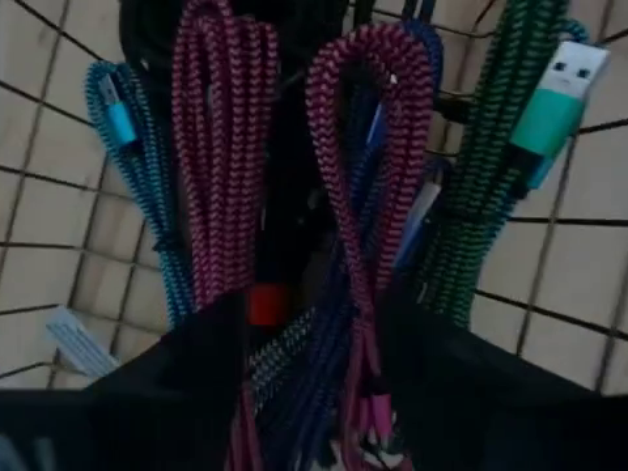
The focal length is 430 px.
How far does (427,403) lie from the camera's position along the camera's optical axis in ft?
0.263

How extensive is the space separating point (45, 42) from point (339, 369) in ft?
0.650

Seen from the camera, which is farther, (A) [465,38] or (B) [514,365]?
(A) [465,38]

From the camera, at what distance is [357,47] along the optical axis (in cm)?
10.1

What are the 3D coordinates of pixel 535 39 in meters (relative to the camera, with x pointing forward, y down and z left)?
(0.117, -0.052, -0.058)

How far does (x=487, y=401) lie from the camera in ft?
0.206

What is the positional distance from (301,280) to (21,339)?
0.146m

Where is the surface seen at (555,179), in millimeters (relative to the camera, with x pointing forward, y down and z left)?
(205, -26, -111)

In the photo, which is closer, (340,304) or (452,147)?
(340,304)

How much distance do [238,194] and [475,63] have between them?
0.149m

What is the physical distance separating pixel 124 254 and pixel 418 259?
0.133m

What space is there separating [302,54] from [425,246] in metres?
0.071

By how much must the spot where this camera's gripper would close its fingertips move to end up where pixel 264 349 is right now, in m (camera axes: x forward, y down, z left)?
(0.020, 0.015, 0.016)

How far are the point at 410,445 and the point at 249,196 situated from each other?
6.9 centimetres

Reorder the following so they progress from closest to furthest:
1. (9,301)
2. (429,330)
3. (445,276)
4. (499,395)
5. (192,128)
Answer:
(499,395) → (429,330) → (192,128) → (445,276) → (9,301)

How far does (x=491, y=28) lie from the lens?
8.03 inches

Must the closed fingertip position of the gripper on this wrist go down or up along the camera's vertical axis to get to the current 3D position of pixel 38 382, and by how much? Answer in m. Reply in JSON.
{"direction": "down", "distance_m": 0.050}

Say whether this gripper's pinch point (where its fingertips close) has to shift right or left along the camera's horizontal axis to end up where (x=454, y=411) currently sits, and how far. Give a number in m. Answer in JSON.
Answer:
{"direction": "right", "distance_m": 0.022}

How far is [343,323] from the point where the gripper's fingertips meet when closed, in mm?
23

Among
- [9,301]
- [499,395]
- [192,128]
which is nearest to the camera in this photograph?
[499,395]

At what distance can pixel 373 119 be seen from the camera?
0.119m

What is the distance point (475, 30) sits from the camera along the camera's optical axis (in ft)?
0.667

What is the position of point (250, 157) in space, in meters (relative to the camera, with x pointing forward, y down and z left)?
(0.109, -0.020, 0.017)

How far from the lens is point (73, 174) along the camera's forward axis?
0.624 ft

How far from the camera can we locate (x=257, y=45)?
4.10 inches

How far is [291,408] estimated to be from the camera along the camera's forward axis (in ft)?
0.424

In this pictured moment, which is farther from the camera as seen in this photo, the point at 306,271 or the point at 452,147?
the point at 452,147
